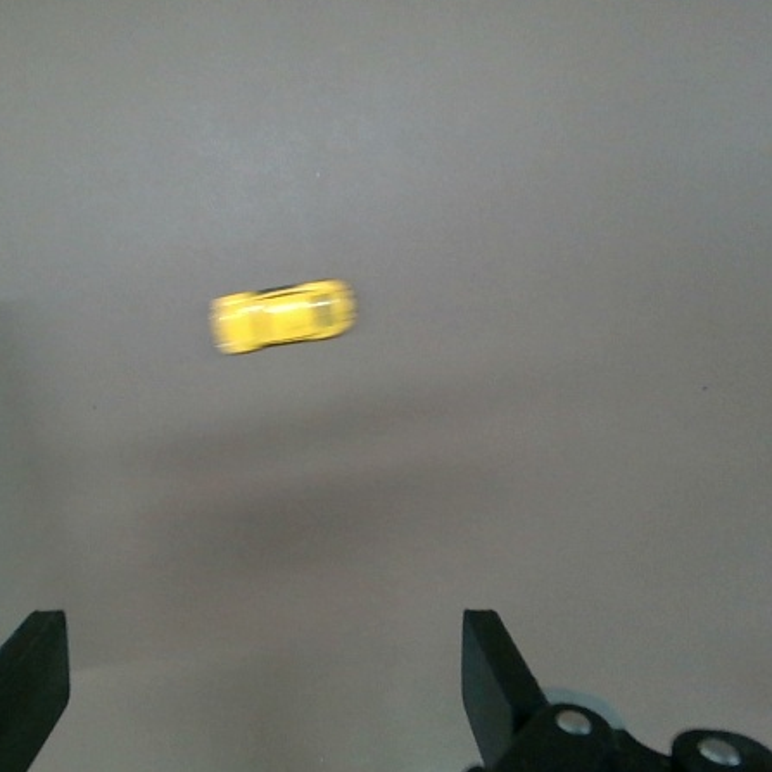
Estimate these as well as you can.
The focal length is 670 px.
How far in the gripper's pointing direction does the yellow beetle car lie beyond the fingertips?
Ignoring sideways offset, the yellow beetle car is ahead of the fingertips along the gripper's pointing direction by 0.400m.
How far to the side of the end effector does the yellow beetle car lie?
The arm's lateral step to align the jaws with the yellow beetle car is 0.013m right.
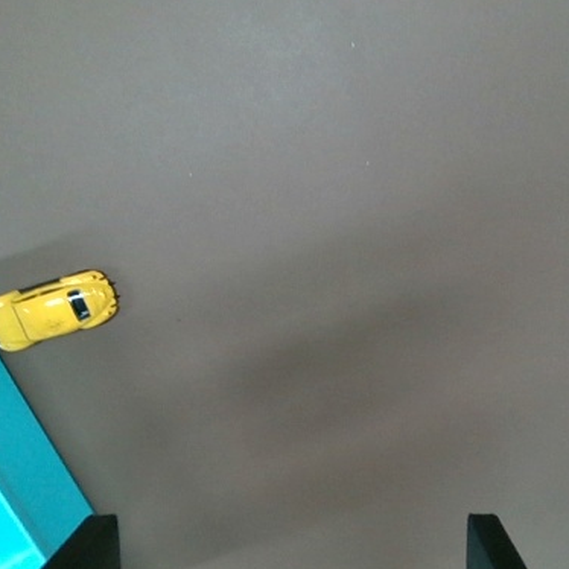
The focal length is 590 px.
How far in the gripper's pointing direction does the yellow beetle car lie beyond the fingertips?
Ignoring sideways offset, the yellow beetle car is ahead of the fingertips along the gripper's pointing direction by 0.313m.
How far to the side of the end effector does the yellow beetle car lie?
The arm's lateral step to align the jaws with the yellow beetle car is 0.217m left.
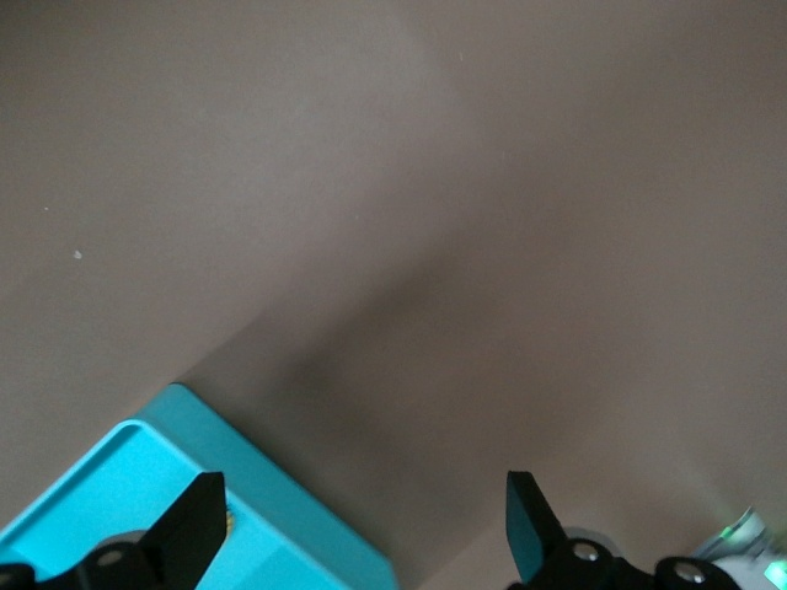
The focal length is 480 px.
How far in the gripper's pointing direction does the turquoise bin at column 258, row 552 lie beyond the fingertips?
Ignoring sideways offset, the turquoise bin is ahead of the fingertips along the gripper's pointing direction by 0.293m.
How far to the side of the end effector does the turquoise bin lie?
The arm's lateral step to align the jaws with the turquoise bin is 0.129m left.
